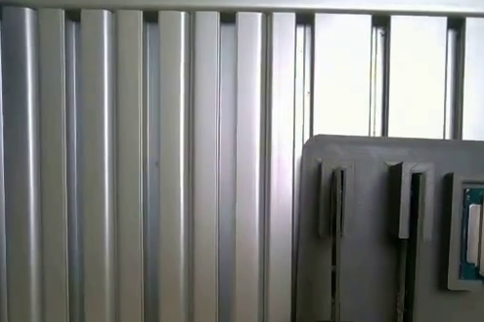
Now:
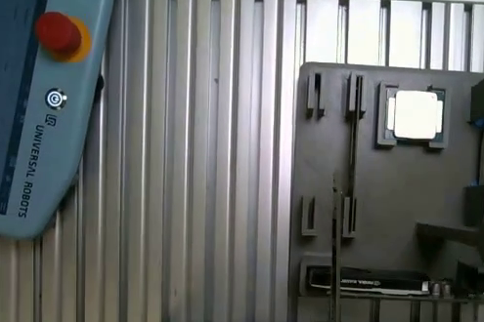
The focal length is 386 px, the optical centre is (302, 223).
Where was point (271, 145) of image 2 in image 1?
[254, 283]
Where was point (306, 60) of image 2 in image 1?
[315, 126]
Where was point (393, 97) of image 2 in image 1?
[478, 203]
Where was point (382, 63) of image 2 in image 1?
[450, 130]
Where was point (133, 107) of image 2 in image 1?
[11, 219]
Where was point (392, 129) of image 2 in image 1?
[475, 262]
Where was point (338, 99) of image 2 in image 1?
[375, 196]
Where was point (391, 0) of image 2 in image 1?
[466, 17]
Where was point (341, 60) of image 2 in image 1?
[377, 127]
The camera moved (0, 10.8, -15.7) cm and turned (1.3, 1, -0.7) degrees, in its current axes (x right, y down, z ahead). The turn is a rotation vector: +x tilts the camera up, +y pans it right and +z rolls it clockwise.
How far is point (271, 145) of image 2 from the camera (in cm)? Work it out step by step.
Same point in image 1: (254, 283)
Lens distortion: small
Corrected for the turn = (254, 283) rotated by (-1.3, -1, 0.7) degrees = (246, 292)
Parallax in y = 292 - 145 = 147 px
Pixels from centre = 292 - 223 = 69 px
Depth = (focal length * move down - pixels from centre * move ahead) / parallax = (386 * 10.8 - 69 * (-15.7)) / 147 = (4168.8 - (-1083.3)) / 147 = 5252.1 / 147 = 35.7 cm
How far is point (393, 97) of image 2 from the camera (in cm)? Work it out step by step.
Same point in image 1: (478, 203)
Lens distortion: small
Corrected for the turn = (478, 203) rotated by (-1.3, -1, 0.7) degrees = (470, 214)
Parallax in y = 214 - 97 = 117 px
Pixels from centre = 214 - 223 = -9 px
Depth = (focal length * move down - pixels from centre * move ahead) / parallax = (386 * 10.8 - (-9) * (-15.7)) / 117 = (4168.8 - 141.3) / 117 = 4027.5 / 117 = 34.4 cm
